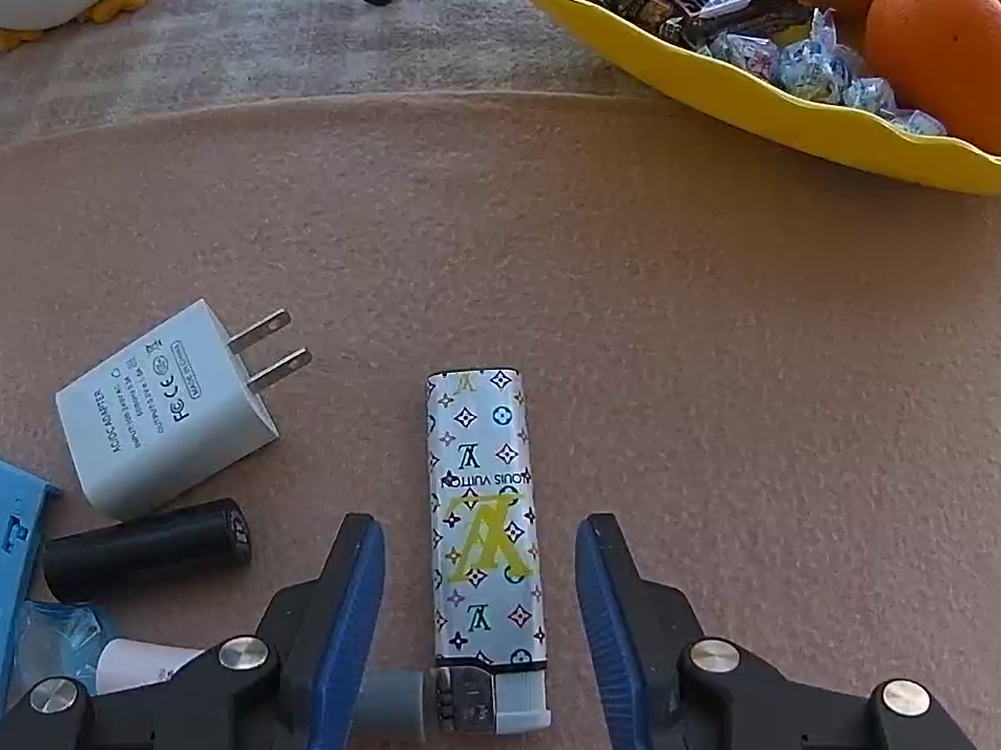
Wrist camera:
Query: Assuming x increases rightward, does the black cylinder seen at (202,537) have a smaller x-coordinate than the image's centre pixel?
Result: Yes.
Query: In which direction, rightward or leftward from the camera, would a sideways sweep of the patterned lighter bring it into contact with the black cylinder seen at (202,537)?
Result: Leftward.
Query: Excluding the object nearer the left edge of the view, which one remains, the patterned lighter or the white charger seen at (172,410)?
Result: The patterned lighter.
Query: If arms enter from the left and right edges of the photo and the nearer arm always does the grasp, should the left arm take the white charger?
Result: Yes.
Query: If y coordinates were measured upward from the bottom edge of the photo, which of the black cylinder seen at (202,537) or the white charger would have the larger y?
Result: The white charger.
